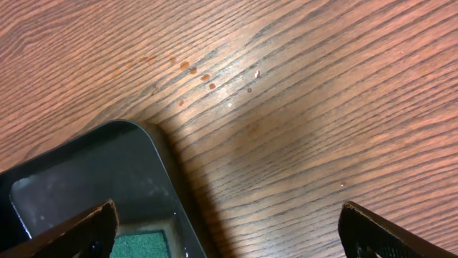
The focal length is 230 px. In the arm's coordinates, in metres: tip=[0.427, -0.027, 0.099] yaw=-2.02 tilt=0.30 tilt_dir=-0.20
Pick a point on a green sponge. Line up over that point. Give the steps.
Green sponge: at (145, 244)
Spot straight below the gripper: (237, 152)
Offset right in the picture: about -0.072 m
Offset up in the picture: about -0.070 m
Picture right, in the arm's axes = (cos(yaw), sin(yaw)) = (cos(-2.02), sin(-2.02)) = (-0.434, -0.901)
Picture up, in the arm's axes = (-sin(yaw), cos(yaw)) = (0.901, -0.434)
Move = offset right * picture right + offset up * picture up = -0.072 * (-0.434, -0.901) + (-0.070) * (0.901, -0.434) = (-0.032, 0.095) m
Goal = tip + move = (0.427, -0.027) + (-0.032, 0.095) = (0.395, 0.068) m
Length of the move = sqrt((-0.032)^2 + 0.095^2) = 0.100 m
Lined up already (within 0.02 m)? 0.100 >= 0.02, so no
